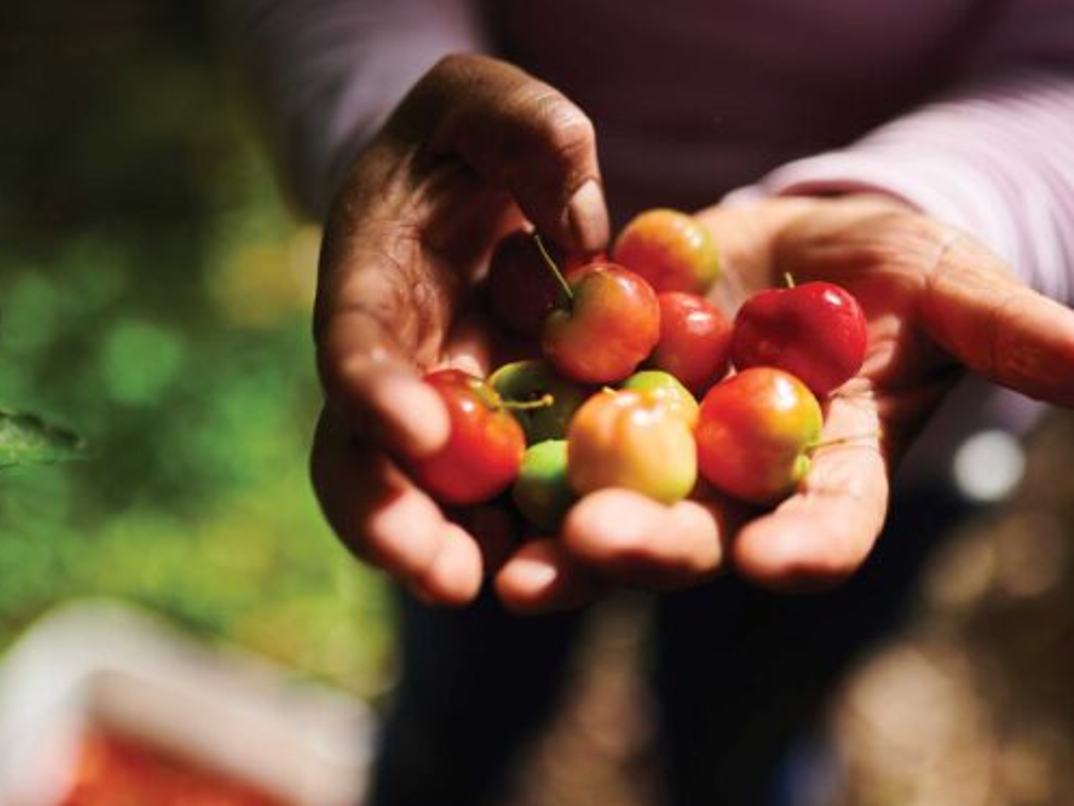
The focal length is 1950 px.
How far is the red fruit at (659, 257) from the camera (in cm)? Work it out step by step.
Endpoints: (610, 253), (718, 253)
Physical size: about 2.0 cm
Size in pixels = 718 - 610 = 108 px
Distance from the camera = focal length * physical size / size in pixels = 1950 * 2.0 / 108 = 36.1 cm
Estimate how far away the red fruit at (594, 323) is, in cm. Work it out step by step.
Endpoints: (601, 262), (601, 385)
Physical size: about 2.2 cm
Size in pixels = 385 - 262 = 123 px
Distance from the camera = focal length * physical size / size in pixels = 1950 * 2.2 / 123 = 34.9 cm
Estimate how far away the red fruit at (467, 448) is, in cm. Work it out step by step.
Endpoints: (458, 369), (458, 508)
Physical size: about 2.3 cm
Size in pixels = 508 - 369 = 139 px
Distance from the camera = focal length * physical size / size in pixels = 1950 * 2.3 / 139 = 32.3 cm
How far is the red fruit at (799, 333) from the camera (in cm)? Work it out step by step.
Endpoints: (731, 343), (868, 343)
Physical size: about 2.4 cm
Size in pixels = 868 - 731 = 137 px
Distance from the camera = focal length * physical size / size in pixels = 1950 * 2.4 / 137 = 34.2 cm
